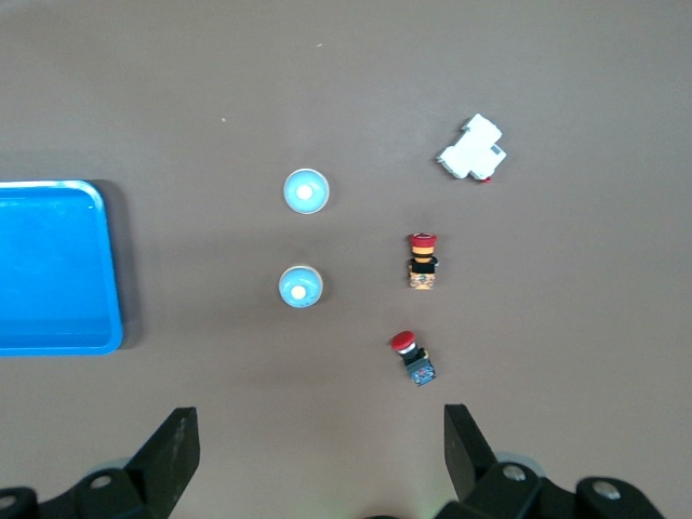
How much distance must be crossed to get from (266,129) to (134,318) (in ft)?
1.175

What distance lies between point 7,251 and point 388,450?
2.207ft

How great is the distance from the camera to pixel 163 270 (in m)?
0.634

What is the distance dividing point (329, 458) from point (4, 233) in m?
0.615

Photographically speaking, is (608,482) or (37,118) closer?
(608,482)

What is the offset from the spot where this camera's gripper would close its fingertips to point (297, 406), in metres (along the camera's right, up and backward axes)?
(-0.071, -0.173, -0.508)

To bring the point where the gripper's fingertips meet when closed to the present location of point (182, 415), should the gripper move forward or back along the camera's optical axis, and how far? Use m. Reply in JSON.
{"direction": "back", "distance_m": 0.021}

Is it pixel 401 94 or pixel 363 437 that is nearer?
pixel 401 94

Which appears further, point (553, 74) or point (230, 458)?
point (230, 458)

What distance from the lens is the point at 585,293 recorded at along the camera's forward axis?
617 millimetres

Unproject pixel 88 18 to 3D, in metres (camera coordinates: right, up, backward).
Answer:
(-0.357, 0.332, -0.568)

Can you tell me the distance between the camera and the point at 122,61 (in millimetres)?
577

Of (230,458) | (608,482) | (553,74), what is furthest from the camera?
(230,458)

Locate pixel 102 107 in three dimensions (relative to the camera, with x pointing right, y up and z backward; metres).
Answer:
(-0.351, 0.219, -0.590)

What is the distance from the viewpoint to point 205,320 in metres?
0.648

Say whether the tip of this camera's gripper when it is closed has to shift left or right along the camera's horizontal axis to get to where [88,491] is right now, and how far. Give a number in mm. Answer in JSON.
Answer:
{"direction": "left", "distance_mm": 52}

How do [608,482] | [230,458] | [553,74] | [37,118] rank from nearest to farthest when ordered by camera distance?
[608,482], [553,74], [37,118], [230,458]

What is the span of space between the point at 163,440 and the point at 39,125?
663 millimetres

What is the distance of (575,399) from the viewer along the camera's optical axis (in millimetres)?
652

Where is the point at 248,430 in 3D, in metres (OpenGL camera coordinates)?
(-0.165, -0.279, -0.684)

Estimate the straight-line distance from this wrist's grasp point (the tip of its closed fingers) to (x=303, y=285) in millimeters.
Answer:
432

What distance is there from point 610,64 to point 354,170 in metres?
0.370

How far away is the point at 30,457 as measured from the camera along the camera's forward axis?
0.711m

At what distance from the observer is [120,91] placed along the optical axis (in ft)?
1.919

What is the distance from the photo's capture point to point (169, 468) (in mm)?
125

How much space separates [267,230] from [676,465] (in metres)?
0.746

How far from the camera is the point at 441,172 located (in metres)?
0.591
